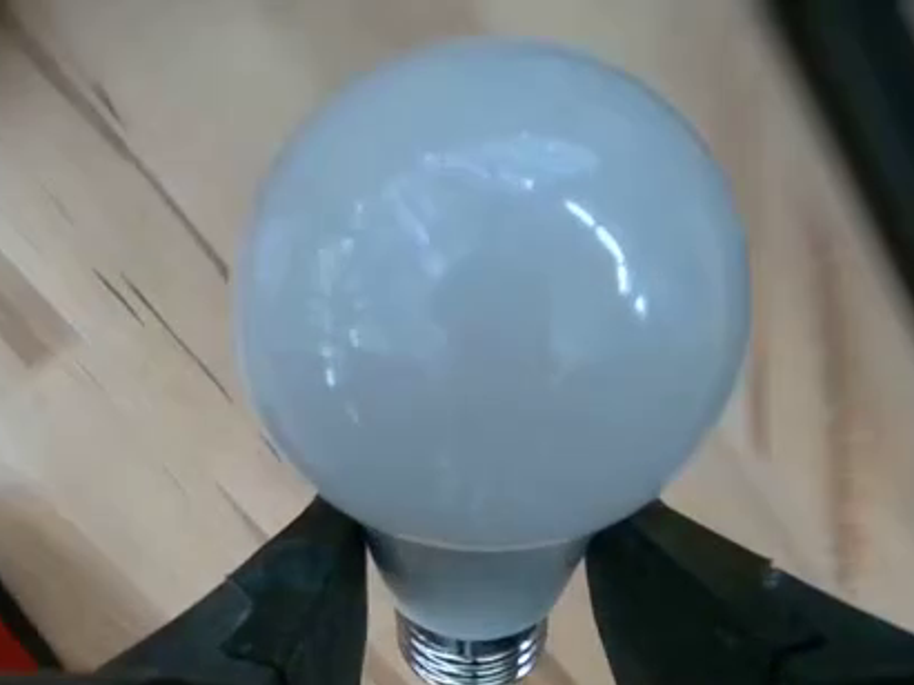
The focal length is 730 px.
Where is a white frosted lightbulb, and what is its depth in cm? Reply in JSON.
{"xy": [492, 354], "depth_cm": 6.8}
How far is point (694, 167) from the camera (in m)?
0.07
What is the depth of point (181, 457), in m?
0.20
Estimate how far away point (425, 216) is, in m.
0.07
